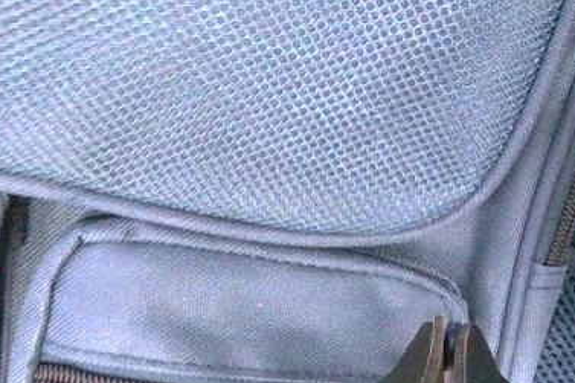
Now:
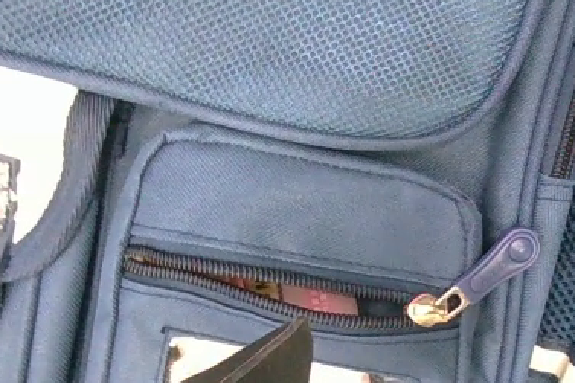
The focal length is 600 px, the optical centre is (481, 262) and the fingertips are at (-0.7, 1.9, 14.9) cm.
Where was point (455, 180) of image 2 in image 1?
[438, 270]
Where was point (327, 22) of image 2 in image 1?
[284, 105]
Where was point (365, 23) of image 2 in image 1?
[332, 108]
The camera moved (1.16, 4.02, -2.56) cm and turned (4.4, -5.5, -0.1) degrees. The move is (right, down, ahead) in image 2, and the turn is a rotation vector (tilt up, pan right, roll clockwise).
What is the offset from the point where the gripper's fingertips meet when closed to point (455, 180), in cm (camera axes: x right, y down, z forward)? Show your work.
In image 1: (438, 270)
Lens distortion: small
With the camera's turn undone = (438, 270) rotated by (-4.4, 5.5, 0.1) degrees = (496, 316)
Shift in y = 316 - 180 = 136 px
Pixels from centre = 316 - 262 = 54 px
Depth = (focal length * move down - pixels from centre * move ahead) / shift = (600 * 4.02 - 54 * (-2.56)) / 136 = (2412 - (-138.24)) / 136 = 2550.24 / 136 = 18.8 cm
Right of the camera = (x - centre x) * depth / focal length = (455 - 481) * 18.8 / 600 = -0.8 cm
Down from the camera = (y - centre y) * depth / focal length = (180 - 262) * 18.8 / 600 = -2.6 cm
Offset = (right, down, depth) - fingertips = (-0.8, -2.6, 18.8) - (-0.7, 1.9, 14.9) = (-0.1, -4.5, 3.9) cm
Between the fingers? no
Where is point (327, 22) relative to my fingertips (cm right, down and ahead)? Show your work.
In image 1: (284, 105)
Lens distortion: small
With the camera's turn undone = (284, 105) rotated by (-4.4, 5.5, 0.1) degrees = (349, 156)
Shift in y = 156 - 22 = 134 px
Pixels from centre = 156 - 262 = -106 px
Depth = (focal length * move down - pixels from centre * move ahead) / shift = (600 * 4.02 - (-106) * (-2.56)) / 134 = (2412 - 271.36) / 134 = 2140.64 / 134 = 16.0 cm
Right of the camera = (x - centre x) * depth / focal length = (327 - 481) * 16.0 / 600 = -4.1 cm
Down from the camera = (y - centre y) * depth / focal length = (22 - 262) * 16.0 / 600 = -6.4 cm
Offset = (right, down, depth) - fingertips = (-4.1, -6.4, 16.0) - (-0.7, 1.9, 14.9) = (-3.4, -8.3, 1.1) cm
Between the fingers? no
